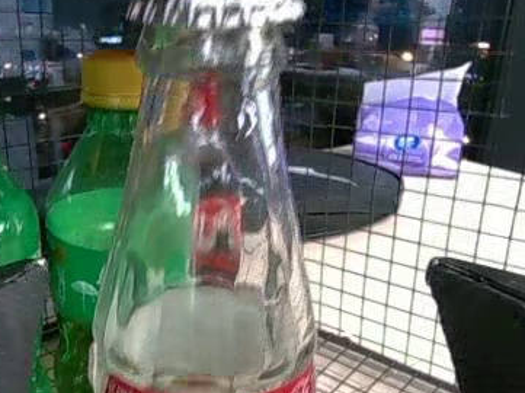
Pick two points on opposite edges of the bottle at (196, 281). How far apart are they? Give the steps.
Real size ≈ 4.4 cm
Edge pixels: (103, 281), (306, 281)
Apparent size = 306 − 103 = 203 px
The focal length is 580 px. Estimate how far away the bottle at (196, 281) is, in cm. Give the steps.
Distance = focal length × real size ÷ apparent size = 580 × 4.4 ÷ 203 = 12.6 cm
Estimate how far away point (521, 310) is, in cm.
7.5
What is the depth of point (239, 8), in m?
0.099
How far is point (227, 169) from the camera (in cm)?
11.2
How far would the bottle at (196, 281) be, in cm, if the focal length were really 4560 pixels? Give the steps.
Distance = focal length × real size ÷ apparent size = 4560 × 4.4 ÷ 203 = 98.8 cm
